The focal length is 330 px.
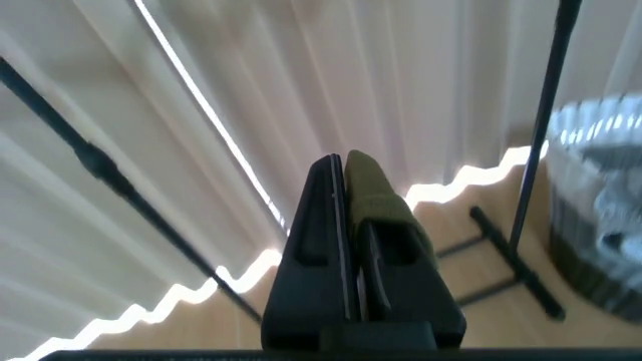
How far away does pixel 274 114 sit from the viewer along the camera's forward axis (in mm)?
807

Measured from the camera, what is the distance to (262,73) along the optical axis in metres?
0.726

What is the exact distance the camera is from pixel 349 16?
0.680 meters

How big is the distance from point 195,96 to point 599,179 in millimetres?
811

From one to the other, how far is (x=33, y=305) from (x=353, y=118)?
3.904 feet

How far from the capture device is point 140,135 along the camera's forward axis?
2.445ft

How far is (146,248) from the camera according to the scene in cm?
99.9

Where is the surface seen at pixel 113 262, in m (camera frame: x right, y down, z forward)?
(-0.642, 0.262, 1.020)

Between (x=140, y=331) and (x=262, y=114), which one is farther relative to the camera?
(x=140, y=331)

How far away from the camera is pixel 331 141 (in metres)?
0.902

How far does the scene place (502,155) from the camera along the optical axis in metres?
1.134

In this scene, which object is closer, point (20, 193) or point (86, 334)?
point (20, 193)

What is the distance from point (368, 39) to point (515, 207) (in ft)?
2.594

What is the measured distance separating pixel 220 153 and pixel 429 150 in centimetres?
63.7

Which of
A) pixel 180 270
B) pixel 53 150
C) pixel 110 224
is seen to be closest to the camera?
pixel 53 150

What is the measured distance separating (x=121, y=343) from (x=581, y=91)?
182.5 centimetres

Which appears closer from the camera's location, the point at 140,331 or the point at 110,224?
the point at 110,224

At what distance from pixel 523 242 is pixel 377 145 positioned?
0.569 m

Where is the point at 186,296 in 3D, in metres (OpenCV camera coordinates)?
(-0.493, 0.438, 1.215)

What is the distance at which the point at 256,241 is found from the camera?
1122 mm

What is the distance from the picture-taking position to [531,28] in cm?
83.5

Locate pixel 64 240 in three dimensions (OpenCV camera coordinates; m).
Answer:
(-0.707, 0.171, 0.905)

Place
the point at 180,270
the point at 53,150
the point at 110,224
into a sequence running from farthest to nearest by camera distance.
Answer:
the point at 180,270
the point at 110,224
the point at 53,150
